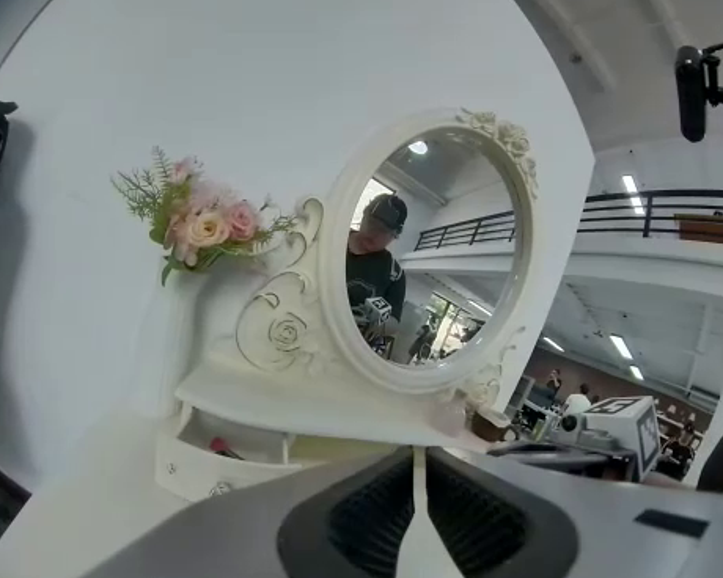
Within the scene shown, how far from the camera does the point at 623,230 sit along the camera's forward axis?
72.01 inches

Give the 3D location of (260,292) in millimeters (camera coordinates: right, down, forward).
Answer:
(-174, 4, 410)

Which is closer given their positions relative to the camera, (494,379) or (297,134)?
(297,134)

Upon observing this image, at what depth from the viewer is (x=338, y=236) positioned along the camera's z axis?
419 mm

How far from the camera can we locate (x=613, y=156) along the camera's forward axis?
79.23 inches

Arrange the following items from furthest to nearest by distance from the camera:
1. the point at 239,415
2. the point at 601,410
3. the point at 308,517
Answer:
the point at 239,415
the point at 601,410
the point at 308,517

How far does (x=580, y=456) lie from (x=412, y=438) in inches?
12.62

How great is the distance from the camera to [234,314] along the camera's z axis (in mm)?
409

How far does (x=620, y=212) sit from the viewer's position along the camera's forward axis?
190.9cm

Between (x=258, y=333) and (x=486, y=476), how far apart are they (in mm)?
413

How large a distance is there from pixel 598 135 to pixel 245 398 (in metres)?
4.39

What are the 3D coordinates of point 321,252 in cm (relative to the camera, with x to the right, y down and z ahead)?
(-6.9, -6.4, 41.9)

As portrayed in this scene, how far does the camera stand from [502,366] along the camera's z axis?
0.55 metres

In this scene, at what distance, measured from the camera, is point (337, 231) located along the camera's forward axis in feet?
1.37

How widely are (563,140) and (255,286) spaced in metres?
1.00

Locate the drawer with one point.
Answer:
[227,449]

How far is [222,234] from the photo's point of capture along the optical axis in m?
0.25

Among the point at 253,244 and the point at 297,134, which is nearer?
the point at 253,244
